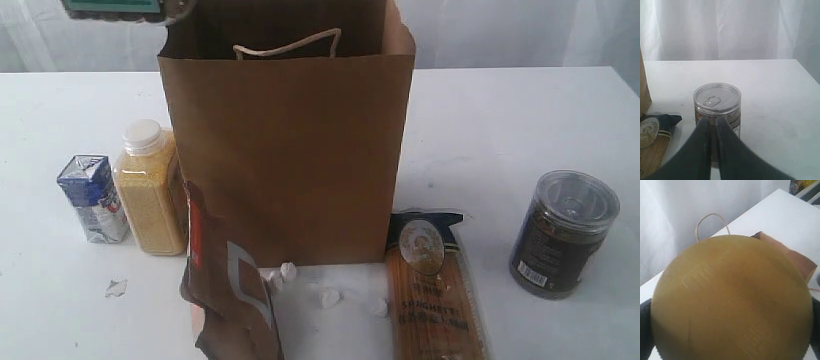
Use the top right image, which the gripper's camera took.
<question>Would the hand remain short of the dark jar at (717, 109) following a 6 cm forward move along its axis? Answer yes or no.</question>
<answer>Yes.</answer>
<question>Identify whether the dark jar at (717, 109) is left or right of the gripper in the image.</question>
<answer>In the photo, the dark jar at (717, 109) is found to the right of the gripper.</answer>
